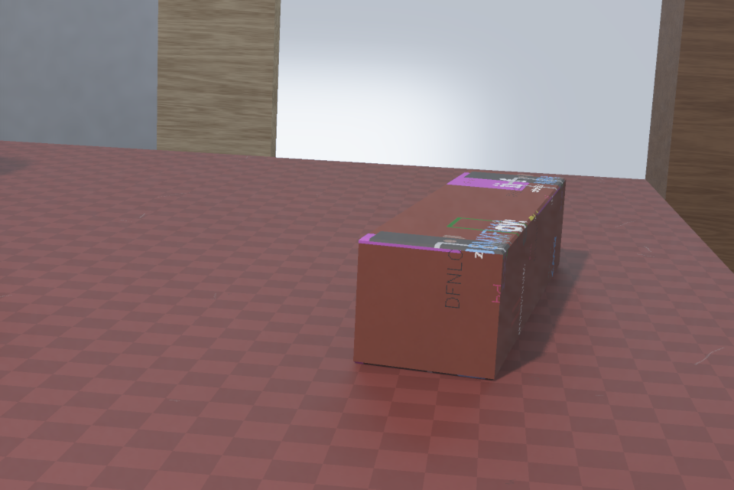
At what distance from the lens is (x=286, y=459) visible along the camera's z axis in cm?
29.0

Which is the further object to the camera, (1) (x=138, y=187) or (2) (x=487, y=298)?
(1) (x=138, y=187)

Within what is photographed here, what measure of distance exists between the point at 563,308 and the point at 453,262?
0.371ft

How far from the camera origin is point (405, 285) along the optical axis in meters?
0.362

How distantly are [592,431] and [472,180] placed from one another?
0.658 ft

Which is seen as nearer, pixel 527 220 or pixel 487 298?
pixel 487 298

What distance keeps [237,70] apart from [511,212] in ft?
9.168

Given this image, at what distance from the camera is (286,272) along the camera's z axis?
1.627 feet

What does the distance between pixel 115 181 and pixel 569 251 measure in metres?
0.303

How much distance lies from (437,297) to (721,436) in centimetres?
9.3

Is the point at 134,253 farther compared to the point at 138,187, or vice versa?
the point at 138,187

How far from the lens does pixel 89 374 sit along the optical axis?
348 millimetres

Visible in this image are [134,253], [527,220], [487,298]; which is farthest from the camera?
[134,253]

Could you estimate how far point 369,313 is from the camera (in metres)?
0.367

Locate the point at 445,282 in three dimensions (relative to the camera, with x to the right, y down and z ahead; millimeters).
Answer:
(24, 12, 358)

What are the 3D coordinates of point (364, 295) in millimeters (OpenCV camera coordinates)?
(-1, 16, 366)

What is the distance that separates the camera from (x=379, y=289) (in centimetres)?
36.4

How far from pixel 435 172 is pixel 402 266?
47.7 centimetres

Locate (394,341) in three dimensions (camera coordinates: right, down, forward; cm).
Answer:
(0.9, 3.1, 36.6)

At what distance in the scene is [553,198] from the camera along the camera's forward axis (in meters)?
0.479

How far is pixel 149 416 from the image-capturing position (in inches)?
12.43

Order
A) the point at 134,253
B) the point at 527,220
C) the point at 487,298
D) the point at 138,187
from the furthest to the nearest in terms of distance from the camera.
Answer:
the point at 138,187
the point at 134,253
the point at 527,220
the point at 487,298

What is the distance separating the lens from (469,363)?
1.184 ft
